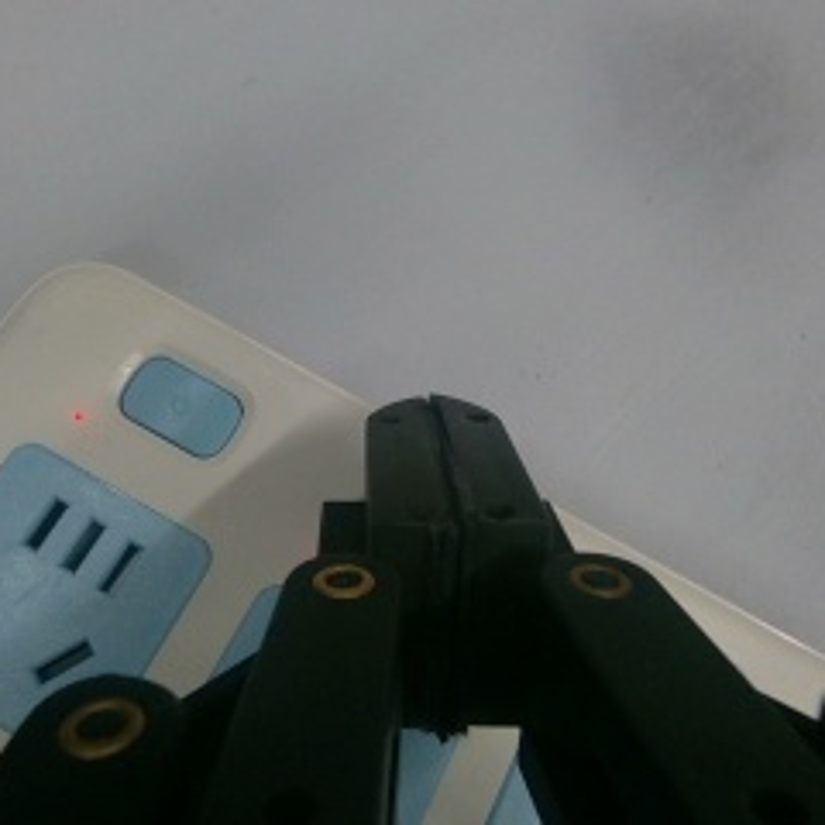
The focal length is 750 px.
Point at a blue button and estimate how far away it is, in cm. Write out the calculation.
Location: (183, 403)
Edges: (133, 377), (231, 434)
Size in the image = √((231 − 133)² + (434 − 377)²) = 113 px
True size ≈ 1.8 cm
Depth = focal length × true size ÷ size in the image = 750 × 1.8 ÷ 113 = 11.9 cm
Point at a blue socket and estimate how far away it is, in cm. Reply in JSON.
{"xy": [42, 582], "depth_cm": 10.4}
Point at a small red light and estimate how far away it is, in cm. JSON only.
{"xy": [80, 414], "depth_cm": 11.2}
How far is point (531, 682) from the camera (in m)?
0.077
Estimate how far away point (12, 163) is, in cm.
15.9
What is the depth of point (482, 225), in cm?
16.4
